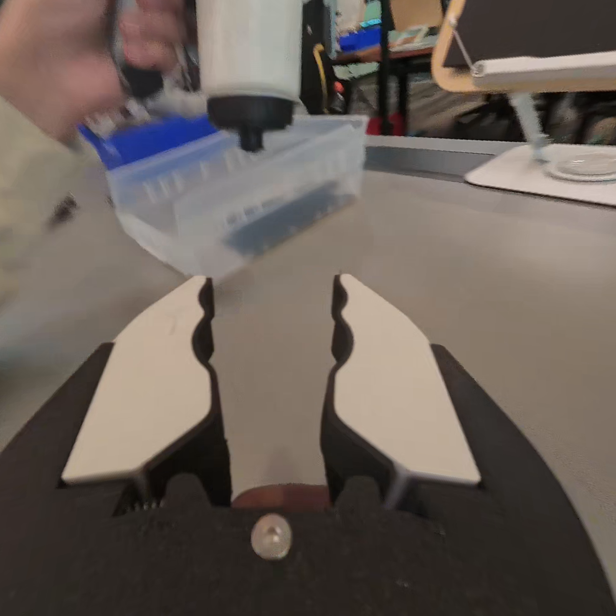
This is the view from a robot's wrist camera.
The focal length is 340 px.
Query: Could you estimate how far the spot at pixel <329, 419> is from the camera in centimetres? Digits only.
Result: 7.2
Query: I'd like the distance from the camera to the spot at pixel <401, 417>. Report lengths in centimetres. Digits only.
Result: 7.4
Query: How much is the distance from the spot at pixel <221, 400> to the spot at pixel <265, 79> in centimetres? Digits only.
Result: 22.4
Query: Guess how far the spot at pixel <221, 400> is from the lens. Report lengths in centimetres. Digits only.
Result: 24.6
